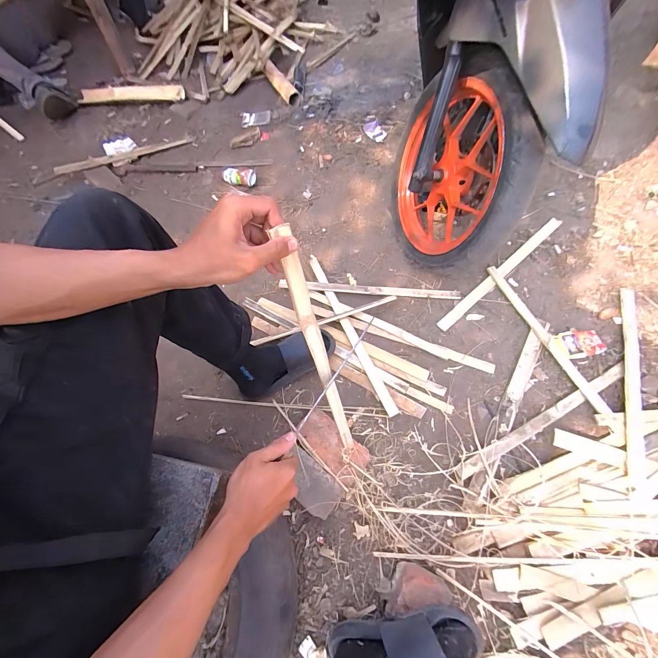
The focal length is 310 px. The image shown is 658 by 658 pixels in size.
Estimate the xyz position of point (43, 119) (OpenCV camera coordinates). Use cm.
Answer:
(-131.6, -96.4, 145.0)

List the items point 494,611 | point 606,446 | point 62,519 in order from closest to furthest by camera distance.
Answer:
point 62,519 → point 494,611 → point 606,446

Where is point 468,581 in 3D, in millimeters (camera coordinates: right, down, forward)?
(269, 489, 593)

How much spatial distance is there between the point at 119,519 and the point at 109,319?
0.752ft

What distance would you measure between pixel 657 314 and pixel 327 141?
120.0 centimetres

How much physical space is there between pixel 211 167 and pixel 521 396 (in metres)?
1.322

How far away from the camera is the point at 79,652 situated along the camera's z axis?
0.271 metres

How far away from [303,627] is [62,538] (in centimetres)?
49.8

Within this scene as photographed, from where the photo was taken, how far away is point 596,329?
0.851 m

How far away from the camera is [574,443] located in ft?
2.224

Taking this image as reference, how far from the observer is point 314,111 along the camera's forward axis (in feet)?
4.506

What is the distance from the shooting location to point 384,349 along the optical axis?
0.847 metres

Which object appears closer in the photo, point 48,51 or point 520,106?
point 520,106

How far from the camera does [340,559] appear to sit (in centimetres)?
63.1

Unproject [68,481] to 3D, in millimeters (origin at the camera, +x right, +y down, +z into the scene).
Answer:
(-277, 162, 324)

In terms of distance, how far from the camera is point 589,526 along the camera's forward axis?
1.962 feet

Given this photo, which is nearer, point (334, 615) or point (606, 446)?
point (334, 615)

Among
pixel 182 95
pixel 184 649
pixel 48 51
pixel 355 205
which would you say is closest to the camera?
pixel 184 649

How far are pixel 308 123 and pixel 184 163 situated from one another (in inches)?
20.94

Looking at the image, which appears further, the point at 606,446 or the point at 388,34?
the point at 388,34

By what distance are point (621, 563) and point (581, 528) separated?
6.8 cm

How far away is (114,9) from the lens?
1.735 m

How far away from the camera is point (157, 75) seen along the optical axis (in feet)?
5.542
